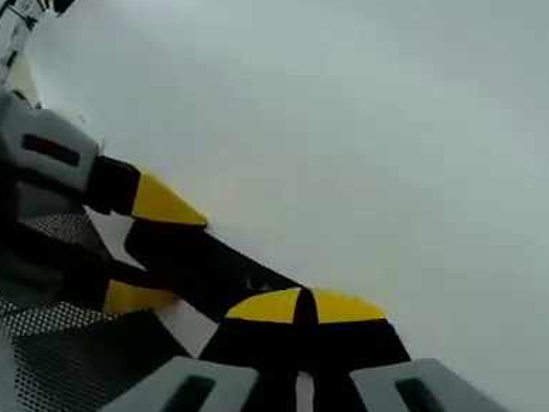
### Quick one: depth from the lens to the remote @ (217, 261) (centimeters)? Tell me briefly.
The camera is 15.0 cm from the remote @ (217, 261).

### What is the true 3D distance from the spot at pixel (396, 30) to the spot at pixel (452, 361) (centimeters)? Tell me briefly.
Close to 18.3 cm.

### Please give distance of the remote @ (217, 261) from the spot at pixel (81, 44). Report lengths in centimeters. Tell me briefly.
I get 32.9 cm.

